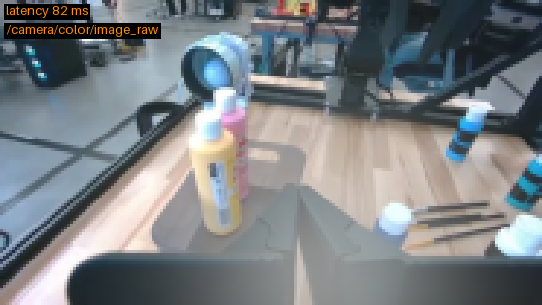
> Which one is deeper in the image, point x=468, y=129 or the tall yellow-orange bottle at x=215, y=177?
Point x=468, y=129
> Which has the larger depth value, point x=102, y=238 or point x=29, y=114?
Point x=29, y=114
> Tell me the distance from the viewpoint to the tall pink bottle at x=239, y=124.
33.9 cm
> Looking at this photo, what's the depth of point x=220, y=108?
33.1 cm
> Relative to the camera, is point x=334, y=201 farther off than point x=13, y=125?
No
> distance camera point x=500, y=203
42.6 cm
